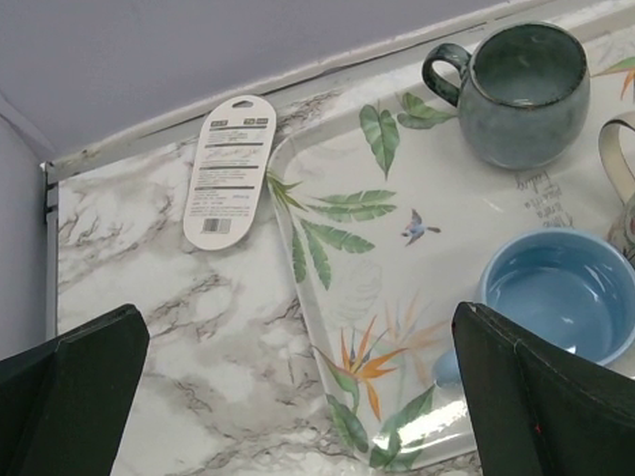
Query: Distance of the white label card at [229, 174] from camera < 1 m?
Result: Yes
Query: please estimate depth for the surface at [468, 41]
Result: Maybe 0.533 m.
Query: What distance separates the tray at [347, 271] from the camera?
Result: It's about 0.447 m away.
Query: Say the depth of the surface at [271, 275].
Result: 0.467 m from the camera.
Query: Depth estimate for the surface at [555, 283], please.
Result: 0.390 m from the camera.
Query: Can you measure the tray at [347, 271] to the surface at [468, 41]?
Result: 0.272 m or so.
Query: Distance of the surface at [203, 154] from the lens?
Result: Maybe 0.519 m.
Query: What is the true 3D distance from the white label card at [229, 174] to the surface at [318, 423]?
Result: About 0.237 m.
